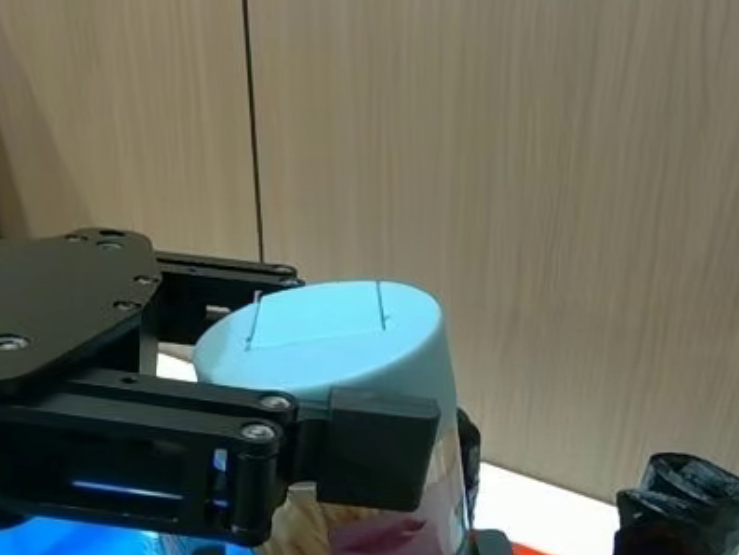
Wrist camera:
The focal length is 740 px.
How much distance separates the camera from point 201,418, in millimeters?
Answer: 115 mm
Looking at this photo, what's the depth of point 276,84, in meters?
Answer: 0.597 m
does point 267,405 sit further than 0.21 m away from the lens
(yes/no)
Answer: No
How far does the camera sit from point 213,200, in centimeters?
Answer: 67.0 cm
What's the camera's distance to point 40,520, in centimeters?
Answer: 48.0 cm
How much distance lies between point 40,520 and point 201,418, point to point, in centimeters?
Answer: 44.0 cm
